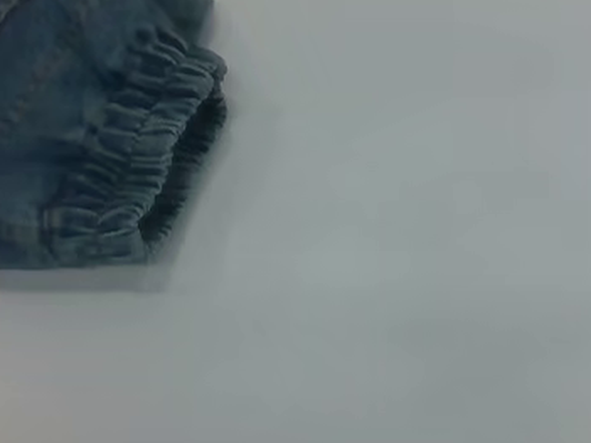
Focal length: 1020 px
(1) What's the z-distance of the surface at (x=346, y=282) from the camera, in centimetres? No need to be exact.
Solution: 49 centimetres
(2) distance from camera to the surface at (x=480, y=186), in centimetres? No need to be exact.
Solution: 51 centimetres
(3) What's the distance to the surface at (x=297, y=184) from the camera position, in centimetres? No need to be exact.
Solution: 52 centimetres
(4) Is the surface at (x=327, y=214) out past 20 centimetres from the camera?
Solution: yes
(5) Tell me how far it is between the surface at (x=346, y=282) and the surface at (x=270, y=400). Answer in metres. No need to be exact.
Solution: 0.07 metres
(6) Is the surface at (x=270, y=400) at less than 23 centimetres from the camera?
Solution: no
